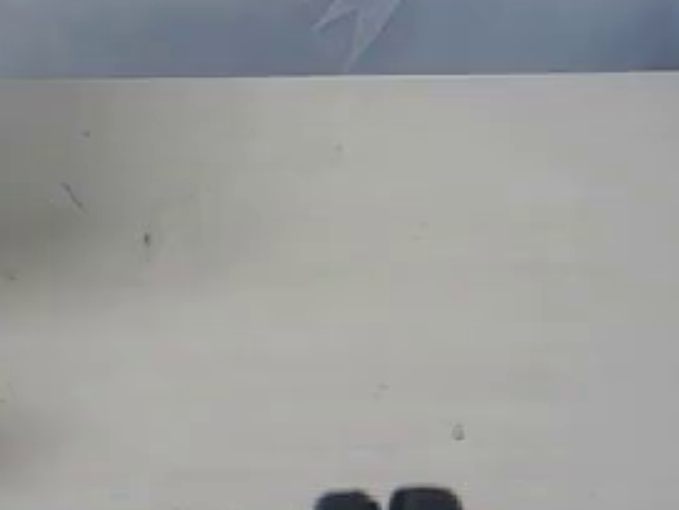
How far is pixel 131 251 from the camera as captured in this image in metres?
0.526

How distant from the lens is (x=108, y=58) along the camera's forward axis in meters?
0.804

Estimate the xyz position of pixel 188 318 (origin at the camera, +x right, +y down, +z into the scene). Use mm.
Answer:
(-59, 25, 481)

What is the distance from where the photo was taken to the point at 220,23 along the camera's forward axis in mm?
789

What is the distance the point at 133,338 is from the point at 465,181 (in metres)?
0.182

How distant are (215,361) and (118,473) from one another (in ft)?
0.217

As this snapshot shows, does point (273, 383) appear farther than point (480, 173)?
No

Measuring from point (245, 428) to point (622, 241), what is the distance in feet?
0.637

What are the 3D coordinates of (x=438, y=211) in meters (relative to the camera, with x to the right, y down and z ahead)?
(0.044, -0.020, 0.549)

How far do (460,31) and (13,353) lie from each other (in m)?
0.421

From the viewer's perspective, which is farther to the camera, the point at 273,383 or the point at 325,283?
the point at 325,283

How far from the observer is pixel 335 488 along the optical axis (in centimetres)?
39.8

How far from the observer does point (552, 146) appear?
0.600 m

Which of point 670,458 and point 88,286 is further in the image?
point 88,286

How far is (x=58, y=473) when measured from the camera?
40.6cm

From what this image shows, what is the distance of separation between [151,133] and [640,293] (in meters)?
0.263

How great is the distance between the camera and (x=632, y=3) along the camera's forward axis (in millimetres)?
779

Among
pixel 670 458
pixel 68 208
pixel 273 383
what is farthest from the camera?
pixel 68 208

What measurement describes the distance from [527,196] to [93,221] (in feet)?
0.640

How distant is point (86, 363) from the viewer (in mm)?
458

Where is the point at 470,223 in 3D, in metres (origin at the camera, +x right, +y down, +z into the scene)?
(0.058, -0.014, 0.538)

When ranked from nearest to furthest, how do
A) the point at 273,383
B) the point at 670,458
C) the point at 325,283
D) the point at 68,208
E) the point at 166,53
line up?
the point at 670,458
the point at 273,383
the point at 325,283
the point at 68,208
the point at 166,53

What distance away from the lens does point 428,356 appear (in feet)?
1.497
